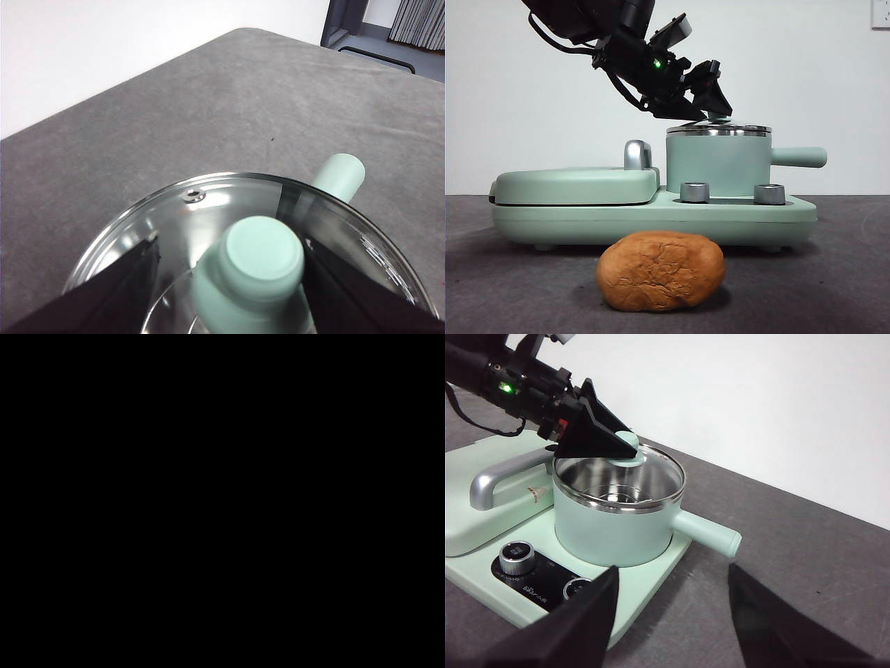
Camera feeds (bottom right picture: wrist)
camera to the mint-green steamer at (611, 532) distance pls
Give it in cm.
Close to 33.3cm.
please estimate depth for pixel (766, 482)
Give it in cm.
It's about 74.8cm away.
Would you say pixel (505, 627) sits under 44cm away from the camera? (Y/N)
Y
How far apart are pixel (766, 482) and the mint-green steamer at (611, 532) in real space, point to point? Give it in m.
Estimated: 0.512m.
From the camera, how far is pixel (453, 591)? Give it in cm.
Roughly 35.9cm from the viewpoint.
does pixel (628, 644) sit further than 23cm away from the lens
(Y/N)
Y
